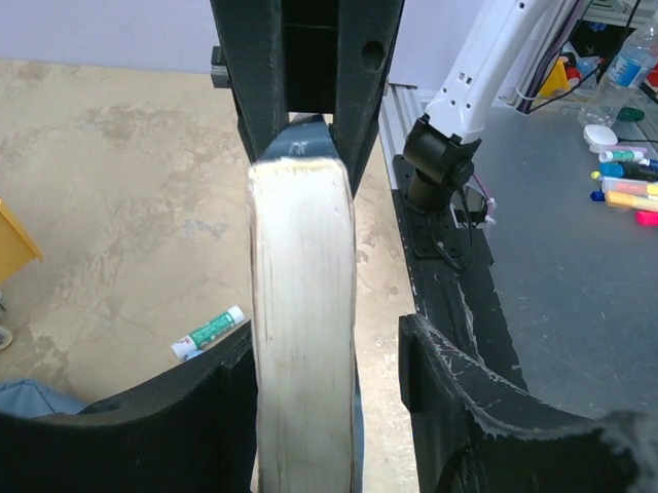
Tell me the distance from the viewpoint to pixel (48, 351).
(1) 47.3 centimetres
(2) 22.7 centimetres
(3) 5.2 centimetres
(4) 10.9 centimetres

1

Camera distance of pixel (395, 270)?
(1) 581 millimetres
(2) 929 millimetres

1

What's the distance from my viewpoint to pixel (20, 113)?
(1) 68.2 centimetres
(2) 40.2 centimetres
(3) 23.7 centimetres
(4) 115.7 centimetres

1

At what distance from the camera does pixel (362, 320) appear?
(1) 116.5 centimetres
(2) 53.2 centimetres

2

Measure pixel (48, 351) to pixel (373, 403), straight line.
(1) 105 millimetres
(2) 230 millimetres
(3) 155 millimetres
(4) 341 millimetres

4

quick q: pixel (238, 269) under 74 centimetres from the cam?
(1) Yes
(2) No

1

